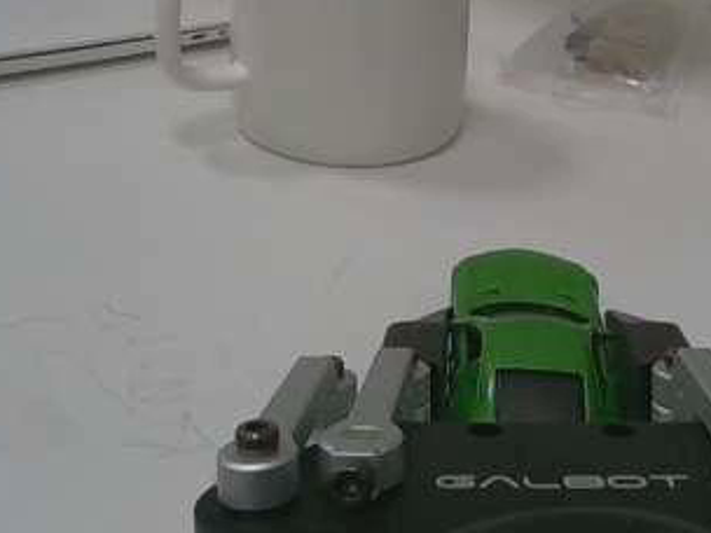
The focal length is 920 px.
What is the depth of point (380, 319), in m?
0.253
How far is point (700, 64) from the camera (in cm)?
49.3
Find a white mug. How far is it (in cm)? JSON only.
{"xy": [335, 17], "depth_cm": 31.4}
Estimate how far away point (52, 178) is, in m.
0.305
